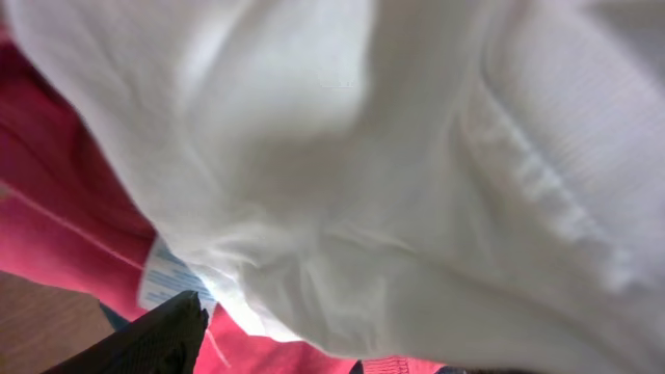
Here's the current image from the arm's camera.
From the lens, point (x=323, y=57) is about 10.3 centimeters away.
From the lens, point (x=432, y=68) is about 10.2 centimeters away.
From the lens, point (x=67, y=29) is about 9.6 centimeters away.
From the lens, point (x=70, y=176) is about 11.8 centimeters away.
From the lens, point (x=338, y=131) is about 10.7 centimeters away.
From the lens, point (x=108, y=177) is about 12.4 centimeters away.
